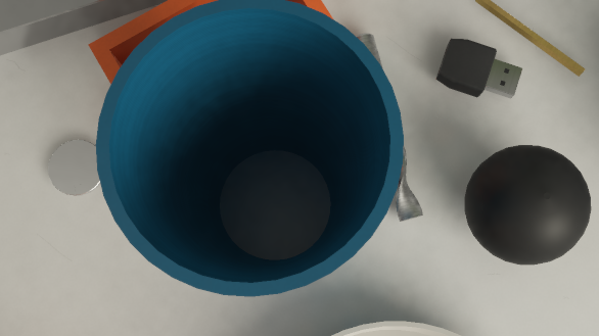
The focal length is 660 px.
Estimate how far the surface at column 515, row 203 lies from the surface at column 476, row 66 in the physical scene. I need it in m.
0.066

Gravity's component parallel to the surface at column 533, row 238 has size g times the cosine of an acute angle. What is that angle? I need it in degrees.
50

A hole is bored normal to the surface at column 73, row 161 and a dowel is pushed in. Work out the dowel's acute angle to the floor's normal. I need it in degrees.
0

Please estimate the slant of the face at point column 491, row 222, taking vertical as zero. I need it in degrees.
34

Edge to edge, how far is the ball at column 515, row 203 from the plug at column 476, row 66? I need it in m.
0.026

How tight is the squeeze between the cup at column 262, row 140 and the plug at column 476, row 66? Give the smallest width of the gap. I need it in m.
0.056

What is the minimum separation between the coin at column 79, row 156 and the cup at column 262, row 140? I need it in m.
0.044

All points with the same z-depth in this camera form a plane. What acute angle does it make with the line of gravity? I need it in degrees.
79

